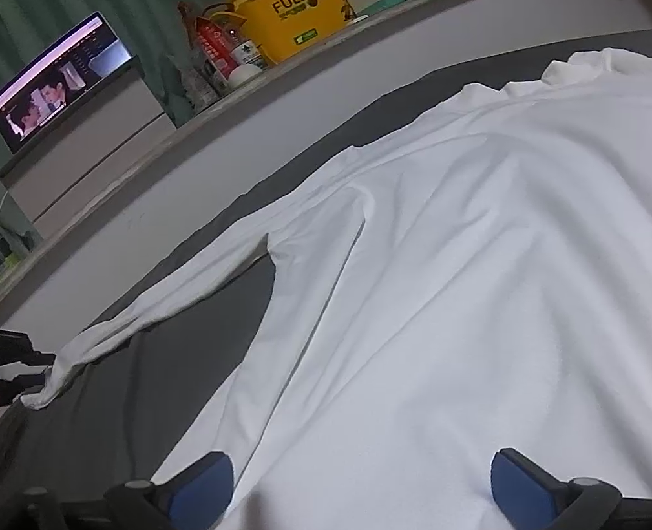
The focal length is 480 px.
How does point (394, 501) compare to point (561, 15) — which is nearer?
point (394, 501)

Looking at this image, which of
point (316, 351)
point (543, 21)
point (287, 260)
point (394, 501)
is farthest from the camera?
point (543, 21)

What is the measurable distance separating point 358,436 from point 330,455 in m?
0.014

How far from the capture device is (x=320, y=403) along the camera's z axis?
21.9 centimetres

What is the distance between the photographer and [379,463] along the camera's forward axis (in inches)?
6.53

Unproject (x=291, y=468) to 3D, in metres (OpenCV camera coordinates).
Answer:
(-0.015, 0.084, 0.187)

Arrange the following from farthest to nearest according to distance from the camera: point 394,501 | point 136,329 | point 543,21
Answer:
point 543,21
point 136,329
point 394,501

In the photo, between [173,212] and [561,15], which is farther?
[561,15]

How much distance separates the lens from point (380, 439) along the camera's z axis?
176 millimetres

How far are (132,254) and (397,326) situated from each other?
1.995 feet

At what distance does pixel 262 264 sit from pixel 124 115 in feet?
1.444

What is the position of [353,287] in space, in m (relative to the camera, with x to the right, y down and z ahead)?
(0.017, 0.014, 0.294)

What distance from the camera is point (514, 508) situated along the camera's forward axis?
11.0 centimetres

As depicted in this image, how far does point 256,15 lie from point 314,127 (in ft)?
1.799

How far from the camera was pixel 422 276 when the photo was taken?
257 mm

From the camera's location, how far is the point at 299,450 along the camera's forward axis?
0.193m

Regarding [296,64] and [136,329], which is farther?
[296,64]

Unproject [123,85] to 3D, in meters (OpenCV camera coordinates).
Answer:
(-0.319, -0.293, 0.677)

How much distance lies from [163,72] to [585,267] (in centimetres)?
133.6

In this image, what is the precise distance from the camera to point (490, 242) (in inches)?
9.64

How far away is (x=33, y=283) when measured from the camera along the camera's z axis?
67.1 cm

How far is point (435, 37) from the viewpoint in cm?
89.1

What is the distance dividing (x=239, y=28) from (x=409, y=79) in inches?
22.74
